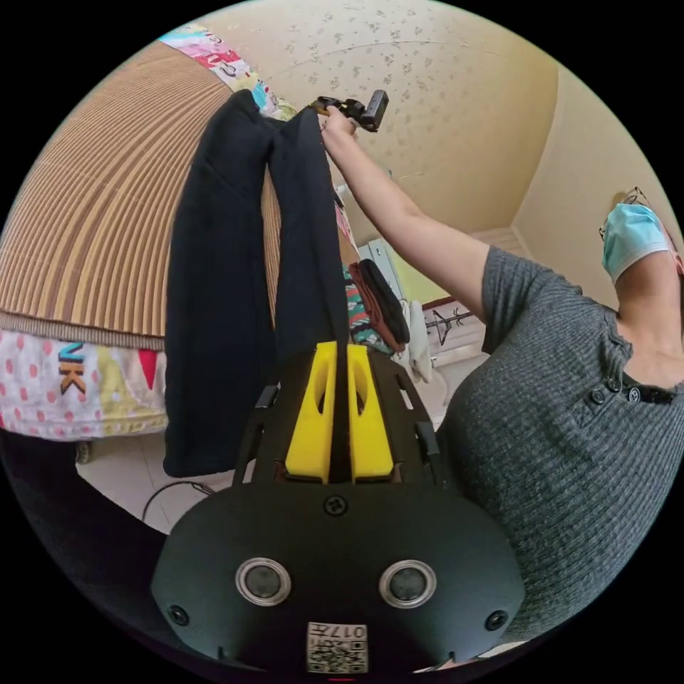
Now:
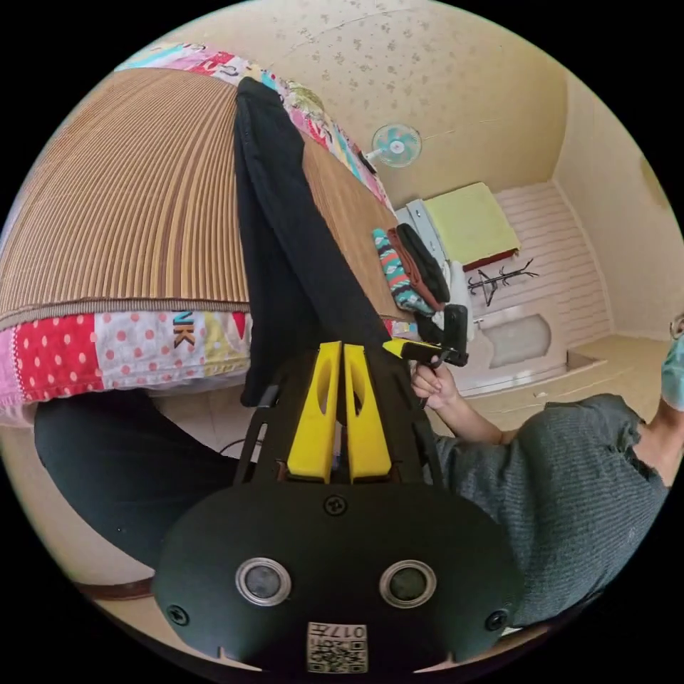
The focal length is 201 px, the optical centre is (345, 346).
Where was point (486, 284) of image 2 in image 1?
[441, 324]
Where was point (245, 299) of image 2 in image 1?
[159, 332]
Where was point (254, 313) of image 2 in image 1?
[169, 351]
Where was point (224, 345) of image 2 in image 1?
[125, 397]
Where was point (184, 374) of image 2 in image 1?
[79, 430]
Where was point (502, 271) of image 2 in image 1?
[456, 312]
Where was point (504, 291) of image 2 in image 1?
[456, 331]
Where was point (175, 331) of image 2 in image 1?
[61, 371]
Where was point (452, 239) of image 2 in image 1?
[410, 279]
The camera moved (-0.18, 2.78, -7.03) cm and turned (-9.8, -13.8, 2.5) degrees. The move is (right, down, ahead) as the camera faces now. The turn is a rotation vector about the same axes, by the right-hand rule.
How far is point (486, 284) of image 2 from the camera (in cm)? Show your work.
In image 1: (441, 324)
Lens distortion: too large to triangulate
Estimated depth ≈ 184.3 cm
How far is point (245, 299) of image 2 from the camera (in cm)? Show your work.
In image 1: (159, 332)
Lens distortion: too large to triangulate
Estimated depth ≈ 22.6 cm
